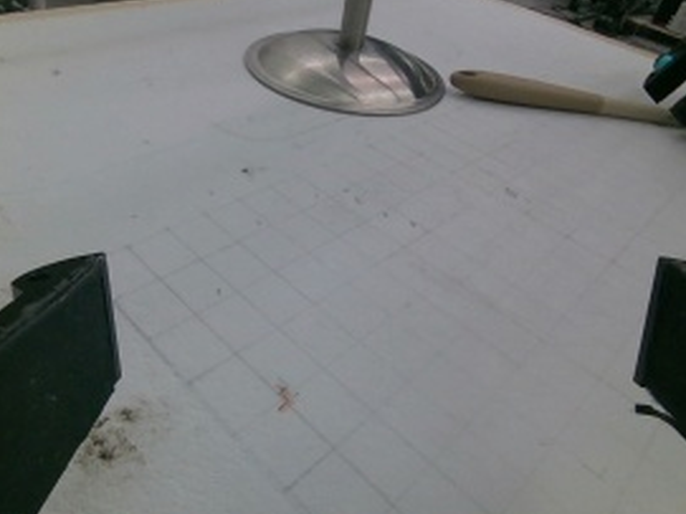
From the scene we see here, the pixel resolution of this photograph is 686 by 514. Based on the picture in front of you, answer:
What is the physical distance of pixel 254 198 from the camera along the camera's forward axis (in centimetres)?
26.6

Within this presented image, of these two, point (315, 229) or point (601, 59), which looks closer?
point (315, 229)

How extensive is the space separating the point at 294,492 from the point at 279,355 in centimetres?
5.0

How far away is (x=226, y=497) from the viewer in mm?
155

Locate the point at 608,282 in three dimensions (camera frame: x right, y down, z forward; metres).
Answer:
(0.126, 0.012, 0.265)

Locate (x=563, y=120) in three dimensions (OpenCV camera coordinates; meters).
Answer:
(0.162, -0.101, 0.409)

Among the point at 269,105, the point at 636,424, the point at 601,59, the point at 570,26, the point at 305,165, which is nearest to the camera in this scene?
the point at 636,424

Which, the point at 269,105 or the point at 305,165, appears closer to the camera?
the point at 305,165

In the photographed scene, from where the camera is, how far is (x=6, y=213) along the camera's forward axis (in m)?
0.227

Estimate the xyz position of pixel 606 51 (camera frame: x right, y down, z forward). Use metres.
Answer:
(0.272, -0.213, 0.573)

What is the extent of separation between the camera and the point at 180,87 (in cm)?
34.5

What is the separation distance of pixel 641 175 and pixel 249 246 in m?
0.267

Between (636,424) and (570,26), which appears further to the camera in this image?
(570,26)

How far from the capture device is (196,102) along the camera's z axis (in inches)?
13.10

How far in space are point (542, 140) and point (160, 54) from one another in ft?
0.891

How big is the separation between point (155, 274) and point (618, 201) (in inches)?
10.43

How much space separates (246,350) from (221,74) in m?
0.242

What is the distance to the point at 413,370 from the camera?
0.663 feet

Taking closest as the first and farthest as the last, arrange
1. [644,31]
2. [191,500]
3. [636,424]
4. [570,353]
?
1. [191,500]
2. [636,424]
3. [570,353]
4. [644,31]

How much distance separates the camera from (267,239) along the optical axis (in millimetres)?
245

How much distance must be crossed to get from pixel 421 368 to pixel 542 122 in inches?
10.48

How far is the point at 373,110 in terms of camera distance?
360mm

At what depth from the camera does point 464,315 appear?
23.0 centimetres
